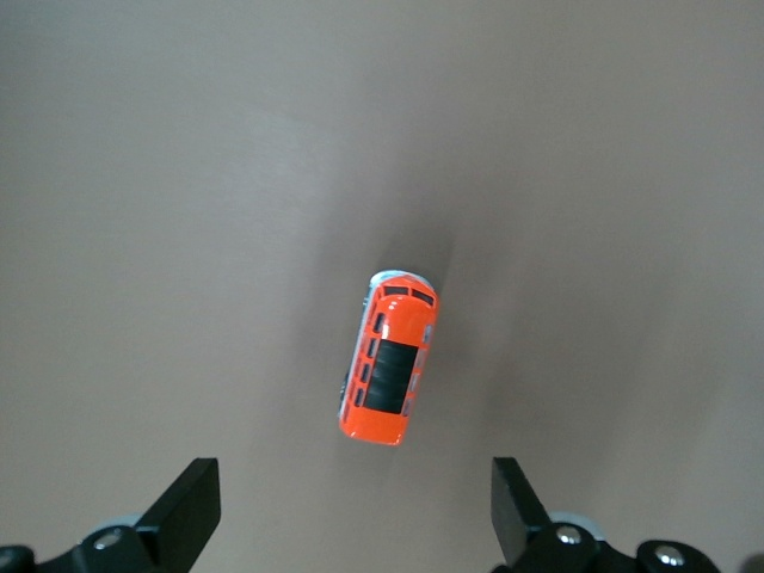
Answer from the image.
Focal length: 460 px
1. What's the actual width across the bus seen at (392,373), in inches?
Roughly 2.0 in.
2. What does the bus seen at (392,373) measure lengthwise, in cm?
Somewhere around 12.4 cm.
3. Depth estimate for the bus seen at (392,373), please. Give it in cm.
It's about 31.8 cm away.
